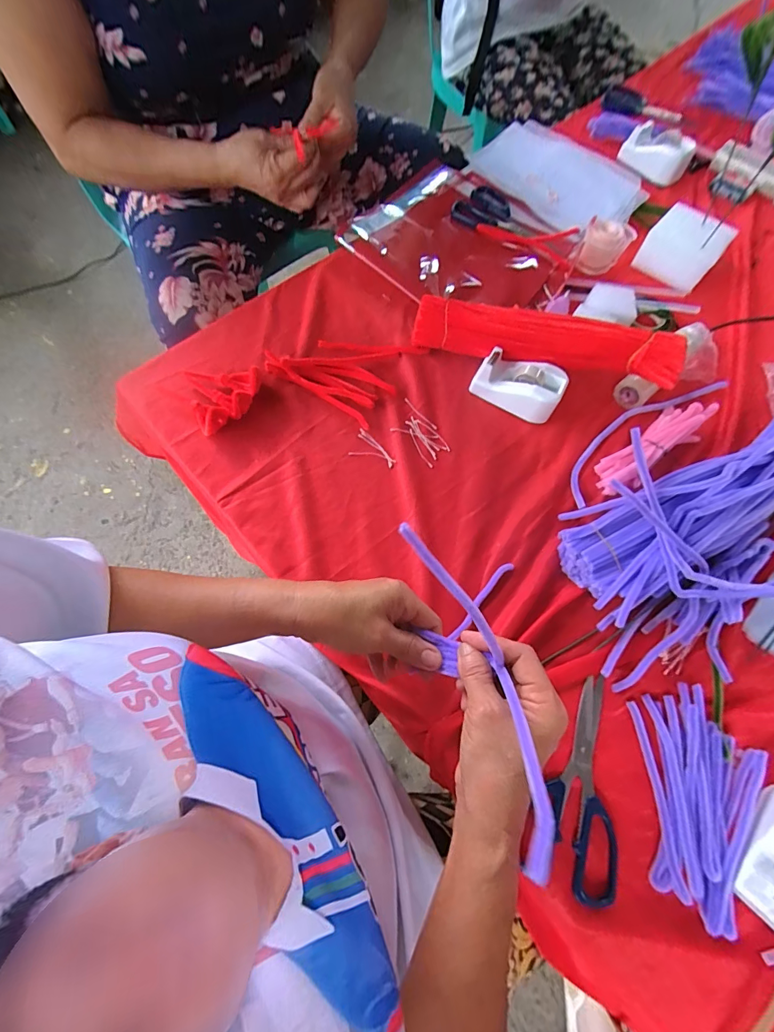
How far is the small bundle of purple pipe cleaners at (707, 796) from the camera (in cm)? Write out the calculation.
Edges: (692, 685), (723, 939)
Actual size ≈ 21.4 cm
Size in pixels = √((723 - 692)² + (939 - 685)²) = 256 px
Focal length ≈ 410 px
Distance from the camera = focal length · actual size / size in pixels = 410 · 21.4 / 256 = 34.3 cm
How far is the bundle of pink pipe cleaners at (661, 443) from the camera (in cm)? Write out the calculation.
Edges: (601, 493), (716, 402)
Actual size ≈ 16.4 cm
Size in pixels = √((716 - 601)² + (493 - 402)²) = 147 px
Distance from the camera = focal length · actual size / size in pixels = 410 · 16.4 / 147 = 45.7 cm
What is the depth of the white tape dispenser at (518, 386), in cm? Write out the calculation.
Edges: (480, 365), (559, 403)
Actual size ≈ 10.2 cm
Size in pixels = √((559 - 480)² + (403 - 365)²) = 88 px
Distance from the camera = focal length · actual size / size in pixels = 410 · 10.2 / 88 = 47.5 cm
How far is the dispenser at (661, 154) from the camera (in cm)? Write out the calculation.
Edges: (631, 133), (685, 171)
Actual size ≈ 10.2 cm
Size in pixels = √((685 - 631)² + (171 - 133)²) = 66 px
Distance from the camera = focal length · actual size / size in pixels = 410 · 10.2 / 66 = 63.4 cm
